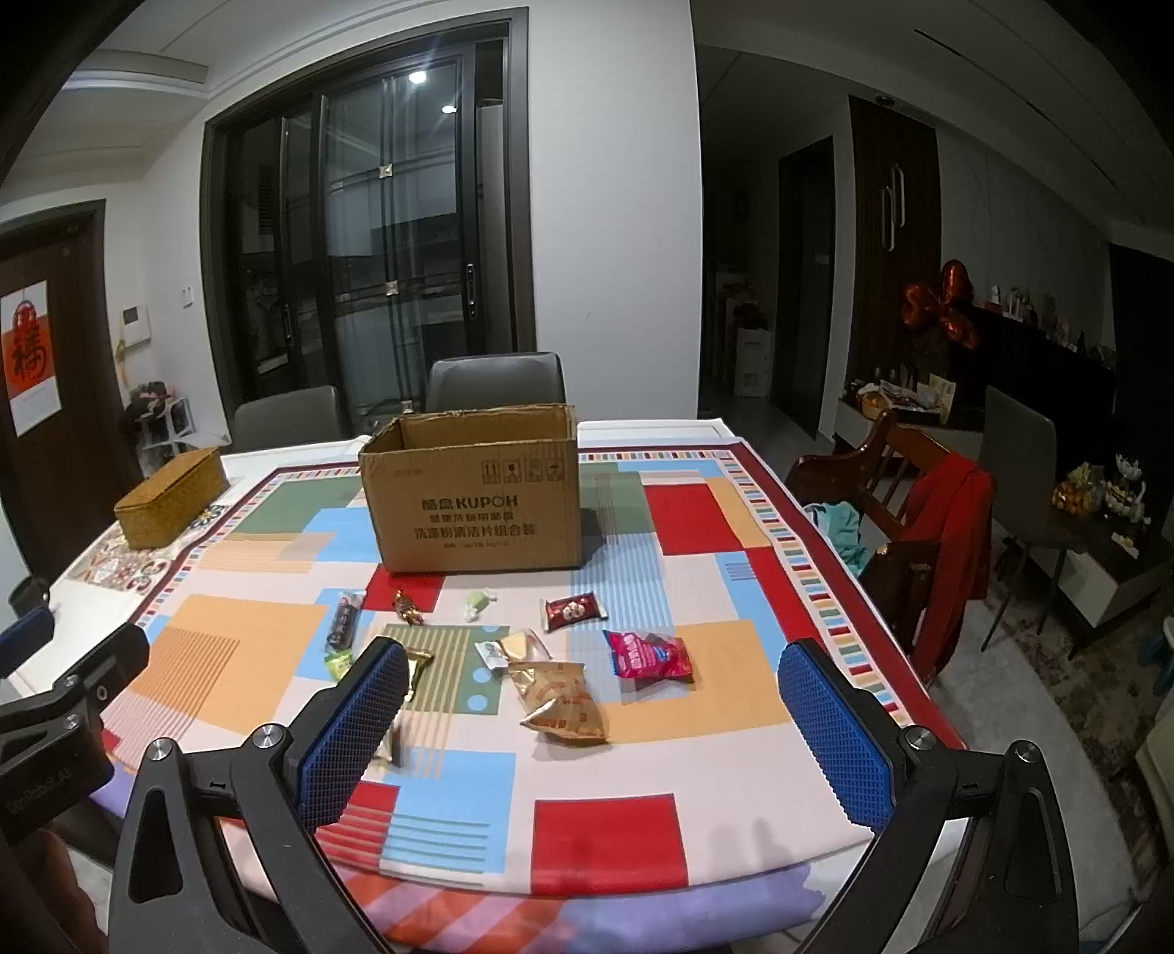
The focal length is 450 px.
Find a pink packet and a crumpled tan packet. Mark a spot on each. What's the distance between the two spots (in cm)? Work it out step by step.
Pink packet: pixel (649, 655), depth ~ 35.7 cm
Crumpled tan packet: pixel (561, 701), depth ~ 31.0 cm
Offset across the image ~ 7.2 cm
Depth offset = 35.7 - 31.0 = 4.7 cm
Distance = sqrt(offset across the image**2 + depth offset**2) = sqrt(7.2**2 + 4.7**2) = 8.6 cm
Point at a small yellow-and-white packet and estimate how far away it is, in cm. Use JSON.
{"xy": [510, 648], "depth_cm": 39.3}
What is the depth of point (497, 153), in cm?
128.0
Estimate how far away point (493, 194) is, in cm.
136.6
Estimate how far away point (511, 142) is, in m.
1.19
